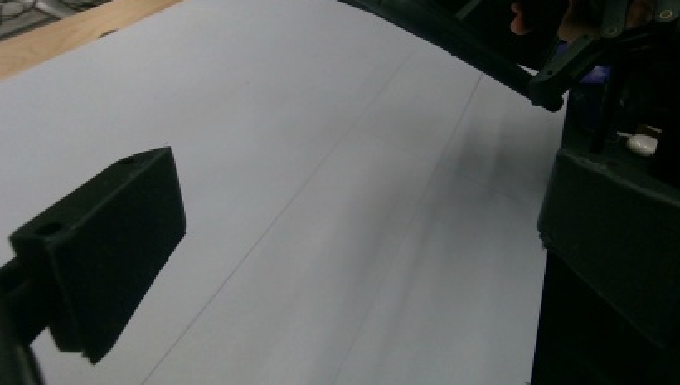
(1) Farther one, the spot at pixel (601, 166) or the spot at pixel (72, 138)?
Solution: spot at pixel (72, 138)
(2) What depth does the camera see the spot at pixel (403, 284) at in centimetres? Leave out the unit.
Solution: 25.8
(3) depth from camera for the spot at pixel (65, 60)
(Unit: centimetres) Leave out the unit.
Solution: 36.4
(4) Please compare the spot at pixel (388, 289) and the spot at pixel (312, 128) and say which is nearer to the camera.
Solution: spot at pixel (388, 289)
